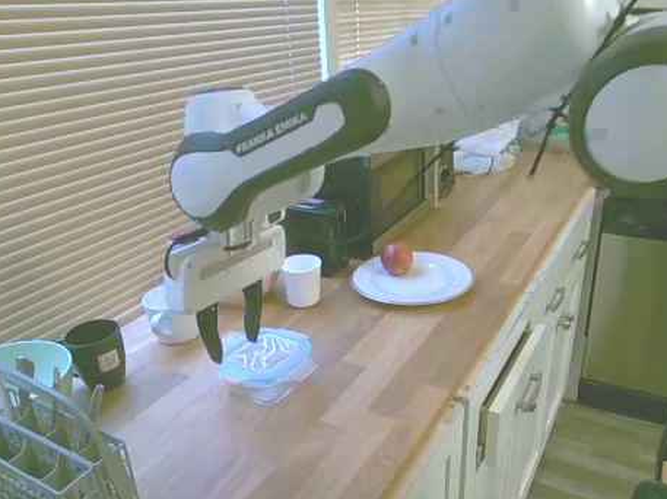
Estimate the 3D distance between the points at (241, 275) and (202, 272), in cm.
7.1
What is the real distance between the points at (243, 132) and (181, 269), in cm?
21.6
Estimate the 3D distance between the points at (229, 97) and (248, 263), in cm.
22.2
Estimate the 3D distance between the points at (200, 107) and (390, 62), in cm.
27.0
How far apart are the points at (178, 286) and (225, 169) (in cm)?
19.6
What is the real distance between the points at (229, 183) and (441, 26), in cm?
23.1
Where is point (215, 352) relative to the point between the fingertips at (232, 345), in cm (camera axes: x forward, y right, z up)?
-3.2, -1.8, -0.7
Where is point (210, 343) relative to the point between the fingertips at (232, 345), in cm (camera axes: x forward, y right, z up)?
-3.8, -2.3, 0.5
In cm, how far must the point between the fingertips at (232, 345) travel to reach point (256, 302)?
6.9
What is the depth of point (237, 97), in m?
0.651
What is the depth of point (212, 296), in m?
0.733
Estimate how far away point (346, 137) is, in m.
0.481
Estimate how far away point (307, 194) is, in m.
0.657
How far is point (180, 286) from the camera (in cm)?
68.5
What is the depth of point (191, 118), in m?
0.661
